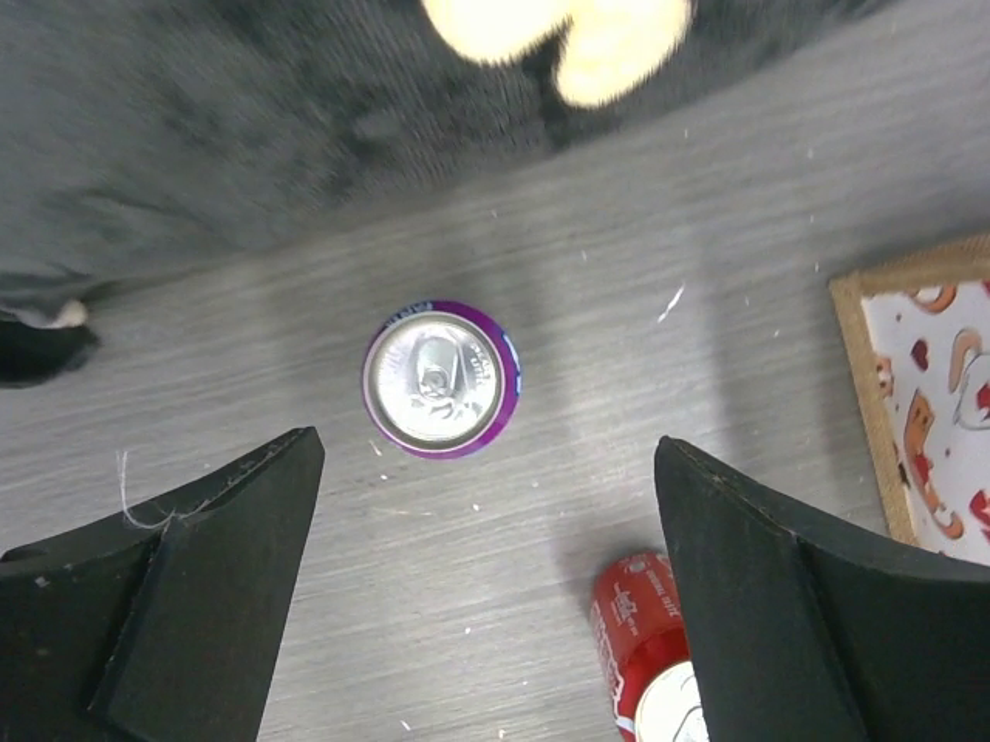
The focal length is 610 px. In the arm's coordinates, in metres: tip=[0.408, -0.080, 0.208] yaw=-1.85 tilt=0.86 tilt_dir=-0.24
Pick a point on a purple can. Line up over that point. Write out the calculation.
Purple can: at (441, 377)
Spot straight below the gripper: (498, 413)
Error right in the image ≈ -0.022 m
Error up in the image ≈ 0.014 m
Image right, in the arm's axes = (cos(yaw), sin(yaw)) = (cos(-1.85), sin(-1.85)) = (-0.276, -0.961)
Image up, in the arm's axes = (-sin(yaw), cos(yaw)) = (0.961, -0.276)
Move = error right * image right + error up * image up = -0.022 * (-0.276, -0.961) + 0.014 * (0.961, -0.276) = (0.020, 0.017) m
New position = tip + move = (0.408, -0.080) + (0.020, 0.017) = (0.428, -0.063) m
Length of the move = sqrt(0.020^2 + 0.017^2) = 0.026 m
Lined up already (within 0.02 m)? 0.026 >= 0.02, so no
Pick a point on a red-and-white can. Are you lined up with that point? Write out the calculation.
Red-and-white can: at (638, 625)
Spot straight below the gripper: (498, 413)
Error right in the image ≈ 0.061 m
Error up in the image ≈ -0.094 m
Image right, in the arm's axes = (cos(yaw), sin(yaw)) = (cos(-1.85), sin(-1.85)) = (-0.276, -0.961)
Image up, in the arm's axes = (-sin(yaw), cos(yaw)) = (0.961, -0.276)
Move = error right * image right + error up * image up = 0.061 * (-0.276, -0.961) + (-0.094) * (0.961, -0.276) = (-0.107, -0.033) m
New position = tip + move = (0.408, -0.080) + (-0.107, -0.033) = (0.301, -0.113) m
Length of the move = sqrt((-0.107)^2 + (-0.033)^2) = 0.112 m
Lined up (within 0.02 m)? 0.112 >= 0.02, so no
